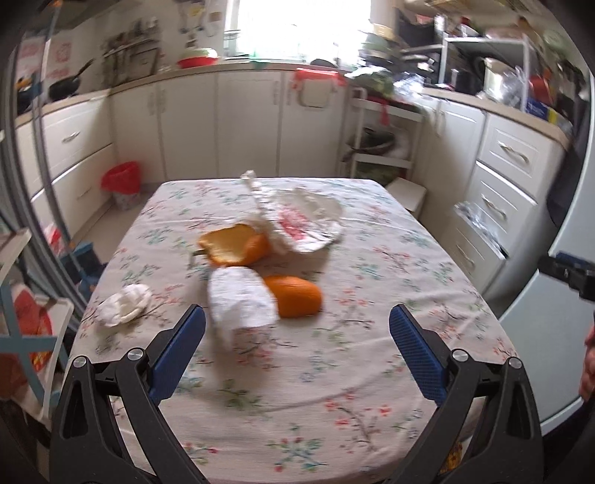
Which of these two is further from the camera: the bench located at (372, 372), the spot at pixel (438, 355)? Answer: The bench located at (372, 372).
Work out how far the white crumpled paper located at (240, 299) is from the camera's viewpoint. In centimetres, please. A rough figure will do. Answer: 18 centimetres.
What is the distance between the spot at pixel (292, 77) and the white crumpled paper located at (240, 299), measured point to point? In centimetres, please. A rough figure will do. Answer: 125 centimetres.
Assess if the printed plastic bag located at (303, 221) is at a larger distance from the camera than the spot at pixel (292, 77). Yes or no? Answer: No.
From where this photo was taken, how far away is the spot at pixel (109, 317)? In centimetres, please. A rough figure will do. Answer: 16 centimetres.
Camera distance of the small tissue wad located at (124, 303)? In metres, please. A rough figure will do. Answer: 0.18 metres.
